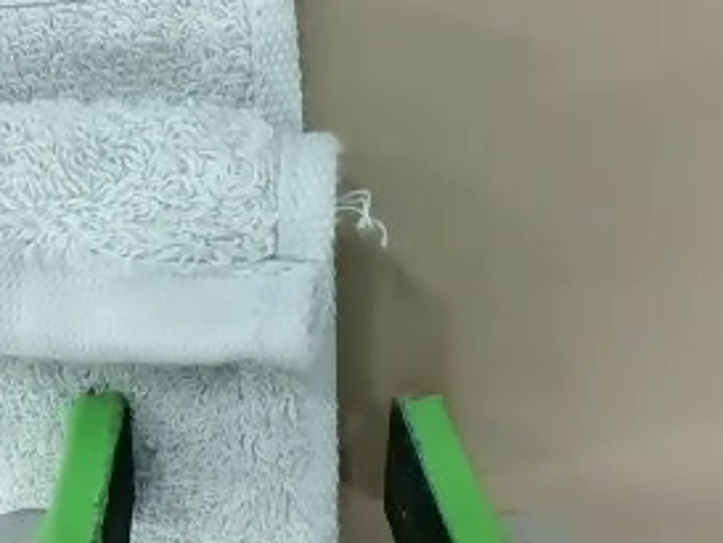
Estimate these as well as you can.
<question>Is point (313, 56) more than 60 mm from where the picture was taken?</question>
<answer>Yes.</answer>
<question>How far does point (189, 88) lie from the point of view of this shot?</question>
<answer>It's 13.8 cm away.</answer>
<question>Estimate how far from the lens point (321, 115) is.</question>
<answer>About 14.0 cm from the camera.</answer>
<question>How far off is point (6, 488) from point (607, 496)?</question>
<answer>That's roughly 10.4 cm.</answer>
